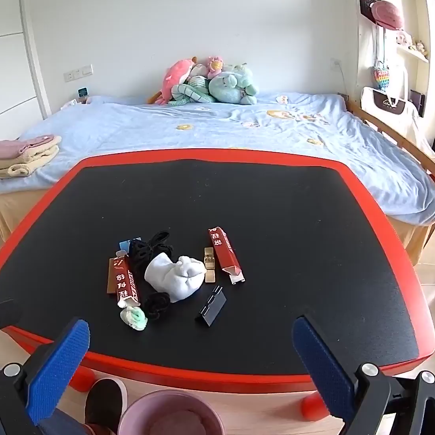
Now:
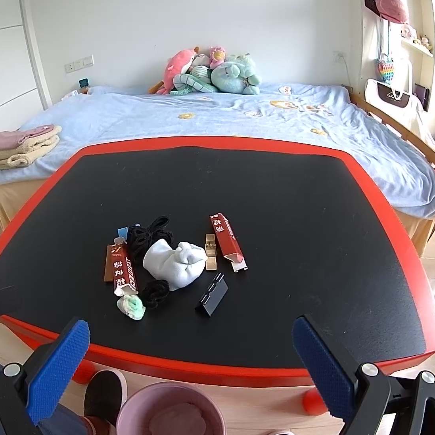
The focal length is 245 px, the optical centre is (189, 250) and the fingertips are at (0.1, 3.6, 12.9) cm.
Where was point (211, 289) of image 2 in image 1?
[210, 301]
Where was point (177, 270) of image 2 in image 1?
[177, 283]
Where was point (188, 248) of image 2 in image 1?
[188, 262]
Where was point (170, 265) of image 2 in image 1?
[171, 278]
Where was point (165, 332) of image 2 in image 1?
[166, 341]
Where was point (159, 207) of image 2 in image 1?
[159, 221]
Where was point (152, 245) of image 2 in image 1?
[153, 259]
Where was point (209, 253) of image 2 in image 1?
[208, 266]
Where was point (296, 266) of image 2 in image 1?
[292, 277]
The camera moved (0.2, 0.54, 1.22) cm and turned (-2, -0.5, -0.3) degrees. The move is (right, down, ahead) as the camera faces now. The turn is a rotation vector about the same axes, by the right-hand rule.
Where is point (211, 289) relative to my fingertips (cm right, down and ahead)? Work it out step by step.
Match in image 1: (210, 301)
Lens distortion: small
Without the rotation = (210, 301) rotated by (2, 0.5, 0.3) degrees = (212, 292)
Parallax in y = 292 - 289 = 3 px, too small to triangulate
Depth by eye: about 23.5 cm
Right of the camera = (x - centre x) * depth / focal length = (211 - 189) * 23.5 / 245 = 2.1 cm
Down from the camera = (y - centre y) * depth / focal length = (289 - 250) * 23.5 / 245 = 3.7 cm
Offset = (right, down, depth) - fingertips = (2.1, 3.7, 23.5) - (0.1, 3.6, 12.9) = (2.0, 0.1, 10.6) cm
Between the fingers? no
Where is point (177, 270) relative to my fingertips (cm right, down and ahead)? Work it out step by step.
Match in image 1: (177, 283)
Lens distortion: small
Without the rotation = (177, 283) rotated by (2, 0.5, 0.3) degrees = (179, 274)
Parallax in y = 274 - 270 = 4 px, too small to triangulate
Depth by eye: about 24.7 cm
Right of the camera = (x - centre x) * depth / focal length = (177 - 189) * 24.7 / 245 = -1.2 cm
Down from the camera = (y - centre y) * depth / focal length = (270 - 250) * 24.7 / 245 = 2.0 cm
Offset = (right, down, depth) - fingertips = (-1.2, 2.0, 24.7) - (0.1, 3.6, 12.9) = (-1.3, -1.6, 11.8) cm
Between the fingers? no
